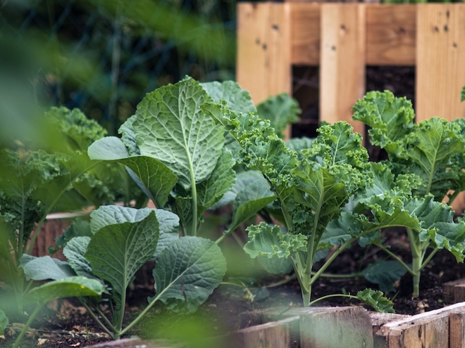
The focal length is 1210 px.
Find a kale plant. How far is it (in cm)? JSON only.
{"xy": [130, 254], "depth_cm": 178.8}
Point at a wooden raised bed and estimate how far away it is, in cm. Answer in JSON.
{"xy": [400, 346], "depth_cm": 170.1}
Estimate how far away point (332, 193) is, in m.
1.841
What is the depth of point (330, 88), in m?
2.642
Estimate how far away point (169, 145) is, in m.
1.988
